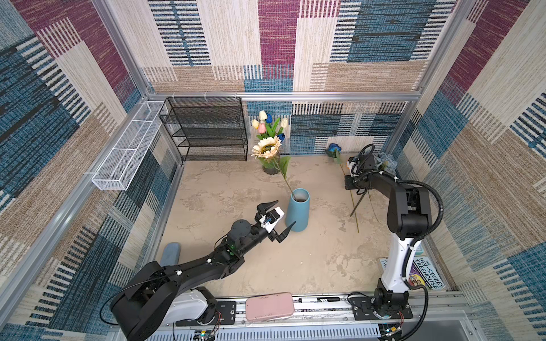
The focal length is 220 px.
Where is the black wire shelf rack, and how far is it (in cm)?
(201, 128), 113.0 cm
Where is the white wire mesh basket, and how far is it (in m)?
(135, 141), 1.018 m
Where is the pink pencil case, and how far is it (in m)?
(259, 308), 0.737 m
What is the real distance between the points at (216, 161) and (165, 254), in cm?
55.2
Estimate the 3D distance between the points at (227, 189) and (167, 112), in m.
0.443
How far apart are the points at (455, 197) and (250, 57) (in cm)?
94.8
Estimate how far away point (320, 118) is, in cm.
110.3
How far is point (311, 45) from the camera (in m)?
0.830
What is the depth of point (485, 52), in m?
0.682
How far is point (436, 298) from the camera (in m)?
0.790
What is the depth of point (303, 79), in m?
0.936
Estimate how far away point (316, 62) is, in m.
0.882
